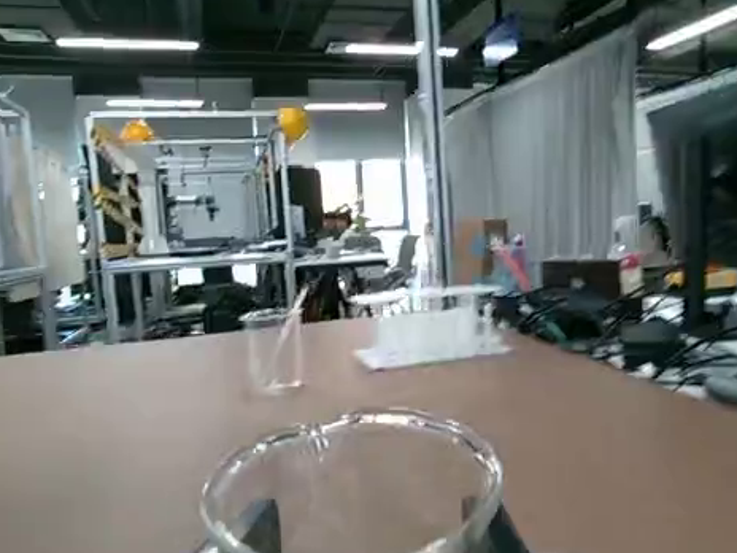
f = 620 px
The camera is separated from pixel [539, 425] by 58.9 centimetres.
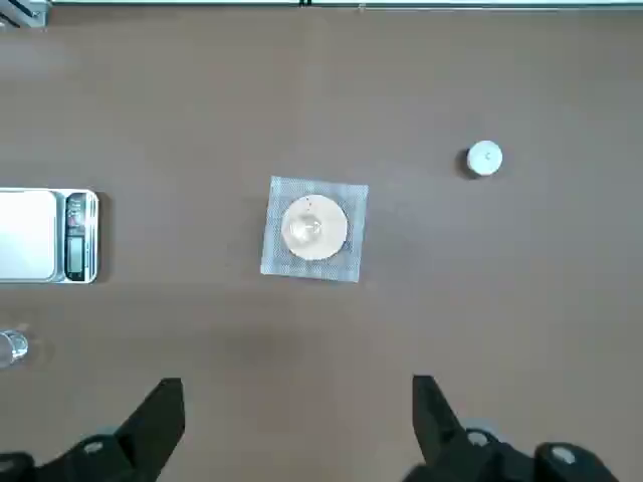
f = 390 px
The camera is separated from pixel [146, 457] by 11.1 centimetres.
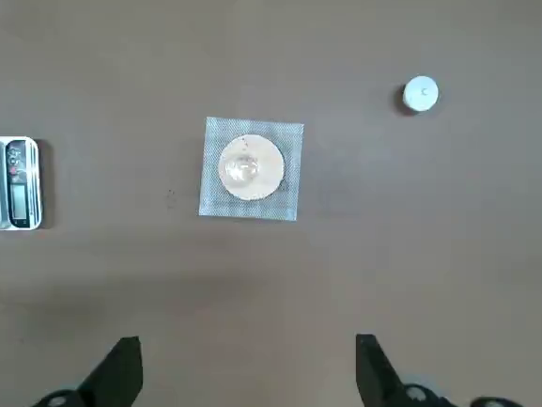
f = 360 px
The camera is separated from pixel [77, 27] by 58.3 centimetres.
